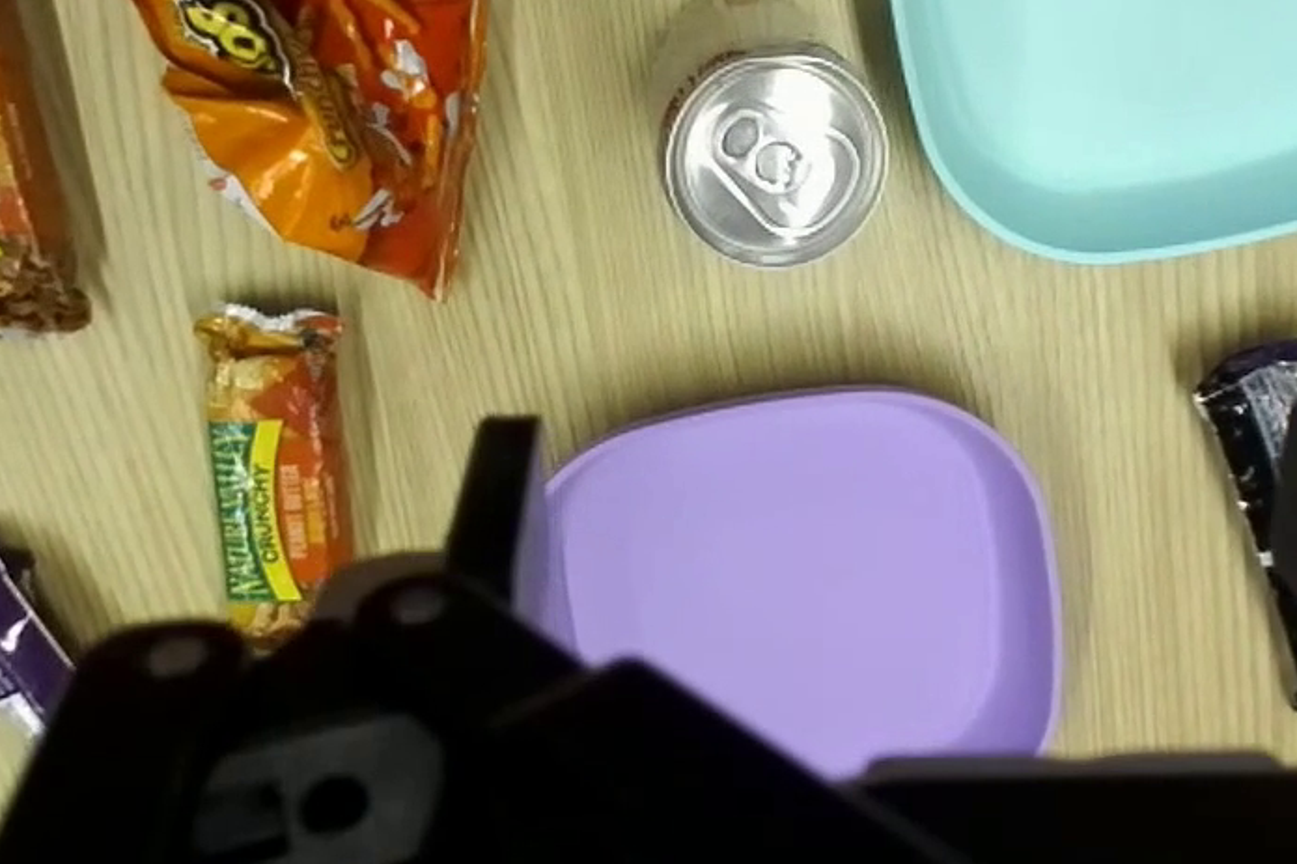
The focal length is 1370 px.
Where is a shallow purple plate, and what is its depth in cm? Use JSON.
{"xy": [803, 568], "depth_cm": 48.6}
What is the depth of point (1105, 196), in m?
0.44
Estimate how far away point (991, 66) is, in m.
0.43
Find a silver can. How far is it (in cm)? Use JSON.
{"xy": [777, 155], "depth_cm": 32.6}
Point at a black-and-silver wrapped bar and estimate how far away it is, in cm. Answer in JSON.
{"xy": [1253, 456], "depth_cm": 46.2}
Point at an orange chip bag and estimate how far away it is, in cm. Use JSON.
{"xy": [348, 92], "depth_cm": 37.1}
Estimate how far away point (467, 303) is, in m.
0.45
